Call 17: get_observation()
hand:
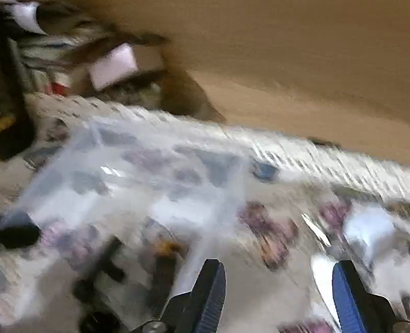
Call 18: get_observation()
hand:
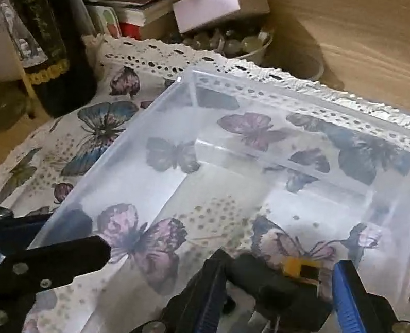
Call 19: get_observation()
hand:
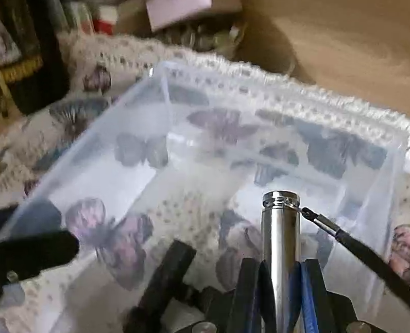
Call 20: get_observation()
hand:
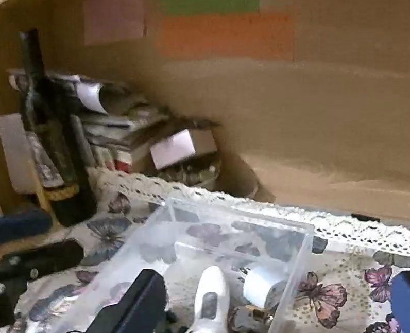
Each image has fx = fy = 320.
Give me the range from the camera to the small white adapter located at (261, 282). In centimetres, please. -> 27.8 centimetres
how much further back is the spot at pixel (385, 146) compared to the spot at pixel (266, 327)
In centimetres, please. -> 11.0 centimetres
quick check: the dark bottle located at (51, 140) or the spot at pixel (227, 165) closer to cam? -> The dark bottle located at (51, 140)
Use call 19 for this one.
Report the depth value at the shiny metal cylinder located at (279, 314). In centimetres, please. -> 10.3 centimetres
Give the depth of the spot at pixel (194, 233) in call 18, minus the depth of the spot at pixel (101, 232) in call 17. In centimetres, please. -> -7.8 centimetres
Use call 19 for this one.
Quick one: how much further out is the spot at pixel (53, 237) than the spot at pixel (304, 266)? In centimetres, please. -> 2.5 centimetres
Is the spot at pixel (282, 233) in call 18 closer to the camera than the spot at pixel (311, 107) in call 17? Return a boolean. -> True
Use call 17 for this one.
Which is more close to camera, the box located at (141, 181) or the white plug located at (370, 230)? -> The white plug
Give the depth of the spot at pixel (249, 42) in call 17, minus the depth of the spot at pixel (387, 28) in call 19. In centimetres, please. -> 11.7 centimetres
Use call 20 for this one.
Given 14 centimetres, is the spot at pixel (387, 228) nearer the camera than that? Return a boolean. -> False
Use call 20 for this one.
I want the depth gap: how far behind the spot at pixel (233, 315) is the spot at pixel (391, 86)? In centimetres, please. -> 5.3 centimetres
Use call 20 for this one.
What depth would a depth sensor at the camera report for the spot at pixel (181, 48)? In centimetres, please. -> 45.6 centimetres
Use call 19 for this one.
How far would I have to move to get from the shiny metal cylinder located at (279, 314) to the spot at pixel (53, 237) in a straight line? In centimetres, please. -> 10.5 centimetres
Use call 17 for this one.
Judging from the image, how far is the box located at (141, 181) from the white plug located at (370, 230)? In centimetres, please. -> 23.2 centimetres
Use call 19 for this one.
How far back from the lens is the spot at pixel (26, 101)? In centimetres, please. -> 31.7 centimetres
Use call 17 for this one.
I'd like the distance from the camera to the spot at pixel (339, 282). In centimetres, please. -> 9.6 centimetres
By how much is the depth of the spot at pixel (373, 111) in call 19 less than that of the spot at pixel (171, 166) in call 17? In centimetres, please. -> 11.1 centimetres
